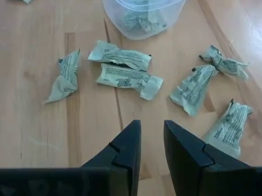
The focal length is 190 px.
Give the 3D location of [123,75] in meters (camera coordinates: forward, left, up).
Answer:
(0.175, 0.006, 0.021)

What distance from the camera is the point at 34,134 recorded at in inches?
6.14

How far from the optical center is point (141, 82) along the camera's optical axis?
172 millimetres

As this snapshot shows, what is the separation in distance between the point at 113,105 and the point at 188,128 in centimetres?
6.8

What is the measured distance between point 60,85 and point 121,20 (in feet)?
0.282

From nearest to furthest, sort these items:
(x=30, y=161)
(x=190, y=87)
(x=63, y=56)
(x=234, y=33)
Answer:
(x=30, y=161)
(x=190, y=87)
(x=63, y=56)
(x=234, y=33)

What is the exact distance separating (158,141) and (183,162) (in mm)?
83

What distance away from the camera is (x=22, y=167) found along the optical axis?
0.476 ft

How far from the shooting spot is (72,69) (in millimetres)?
170

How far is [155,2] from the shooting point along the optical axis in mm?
152

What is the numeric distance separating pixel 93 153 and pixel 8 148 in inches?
2.61

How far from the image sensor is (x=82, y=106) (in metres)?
0.168

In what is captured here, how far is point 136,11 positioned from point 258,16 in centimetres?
17.3

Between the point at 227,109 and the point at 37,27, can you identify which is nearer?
the point at 227,109

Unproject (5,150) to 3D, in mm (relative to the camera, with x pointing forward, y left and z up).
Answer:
(150, 97, -41)

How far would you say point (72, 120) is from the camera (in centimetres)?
16.2

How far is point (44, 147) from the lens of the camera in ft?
0.498

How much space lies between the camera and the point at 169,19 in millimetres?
195

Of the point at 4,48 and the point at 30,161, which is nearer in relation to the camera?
the point at 30,161

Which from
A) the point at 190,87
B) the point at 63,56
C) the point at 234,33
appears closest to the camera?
the point at 190,87

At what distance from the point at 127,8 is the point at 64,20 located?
9.1 cm

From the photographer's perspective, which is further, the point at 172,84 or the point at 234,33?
the point at 234,33

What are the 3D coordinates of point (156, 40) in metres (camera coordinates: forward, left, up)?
(0.204, -0.027, 0.061)
